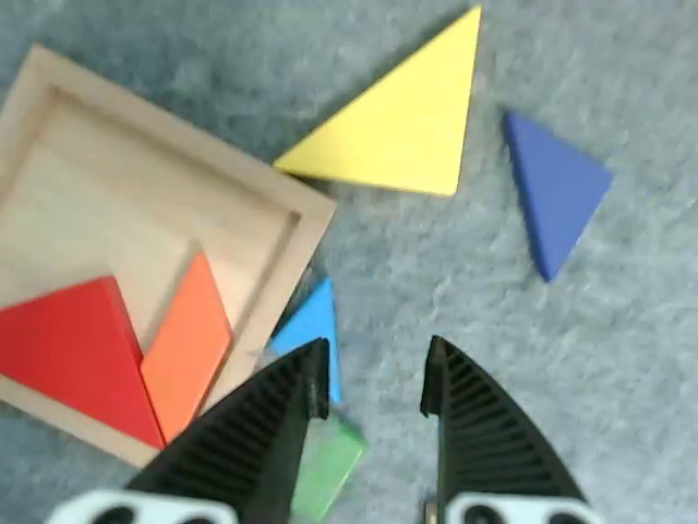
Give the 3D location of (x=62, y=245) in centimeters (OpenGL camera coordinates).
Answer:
(-11.1, 0.7, -18.4)

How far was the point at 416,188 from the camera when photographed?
0.602ft

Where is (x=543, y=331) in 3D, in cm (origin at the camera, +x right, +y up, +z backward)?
(7.3, -2.7, -19.7)

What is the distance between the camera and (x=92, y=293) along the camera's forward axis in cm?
17.9

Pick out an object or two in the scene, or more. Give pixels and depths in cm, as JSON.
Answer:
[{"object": "dark blue triangle", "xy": [556, 185], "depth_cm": 18.6}]

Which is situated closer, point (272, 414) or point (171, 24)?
point (272, 414)

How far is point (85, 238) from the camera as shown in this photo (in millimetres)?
184

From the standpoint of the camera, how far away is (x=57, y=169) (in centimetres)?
18.2

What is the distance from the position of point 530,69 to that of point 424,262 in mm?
86

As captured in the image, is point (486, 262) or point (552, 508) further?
point (486, 262)

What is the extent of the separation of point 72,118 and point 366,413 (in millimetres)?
157

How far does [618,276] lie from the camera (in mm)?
197

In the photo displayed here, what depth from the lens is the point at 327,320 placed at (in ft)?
0.60

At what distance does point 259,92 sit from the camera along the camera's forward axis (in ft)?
0.61

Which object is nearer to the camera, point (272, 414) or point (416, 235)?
point (272, 414)

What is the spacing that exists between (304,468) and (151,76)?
160 mm

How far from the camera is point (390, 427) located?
0.20 metres

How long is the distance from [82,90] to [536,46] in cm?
17.0
